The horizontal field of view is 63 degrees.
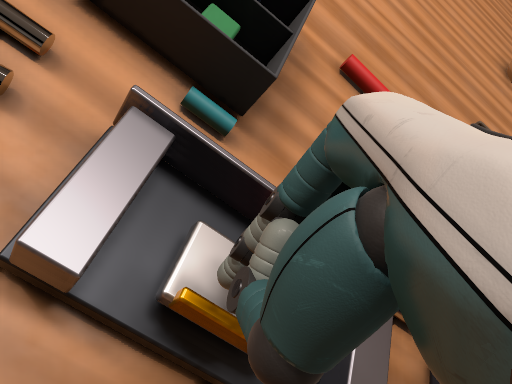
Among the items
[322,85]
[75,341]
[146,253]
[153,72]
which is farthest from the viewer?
[322,85]

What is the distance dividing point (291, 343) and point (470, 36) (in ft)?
2.90

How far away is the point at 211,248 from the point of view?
0.740 feet

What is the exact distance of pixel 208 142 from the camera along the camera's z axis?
0.24 m

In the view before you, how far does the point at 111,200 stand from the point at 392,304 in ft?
0.49

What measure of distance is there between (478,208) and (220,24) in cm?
29.3

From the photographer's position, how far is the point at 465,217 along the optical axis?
66 millimetres

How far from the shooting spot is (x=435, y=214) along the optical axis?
0.07 metres

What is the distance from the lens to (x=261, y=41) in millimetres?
369

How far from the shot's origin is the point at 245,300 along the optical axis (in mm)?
133

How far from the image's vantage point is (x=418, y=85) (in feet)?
1.84

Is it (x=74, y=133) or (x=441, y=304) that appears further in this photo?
(x=74, y=133)

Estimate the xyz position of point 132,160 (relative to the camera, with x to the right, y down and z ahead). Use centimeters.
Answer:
(-6.4, -1.6, 21.6)

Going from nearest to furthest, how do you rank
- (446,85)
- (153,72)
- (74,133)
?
(74,133) → (153,72) → (446,85)

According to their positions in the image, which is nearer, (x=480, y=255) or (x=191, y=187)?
(x=480, y=255)

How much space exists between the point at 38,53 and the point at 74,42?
3.1cm

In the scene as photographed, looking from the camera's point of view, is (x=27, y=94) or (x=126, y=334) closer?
(x=126, y=334)

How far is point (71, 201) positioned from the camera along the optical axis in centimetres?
18.8

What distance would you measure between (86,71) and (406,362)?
30.9cm

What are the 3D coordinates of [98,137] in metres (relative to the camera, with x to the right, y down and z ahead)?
(-0.097, -0.033, 0.255)

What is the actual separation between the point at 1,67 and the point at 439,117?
22.4cm

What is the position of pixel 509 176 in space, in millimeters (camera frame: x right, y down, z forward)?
(39, -2, 65)

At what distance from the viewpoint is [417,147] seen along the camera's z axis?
86 millimetres
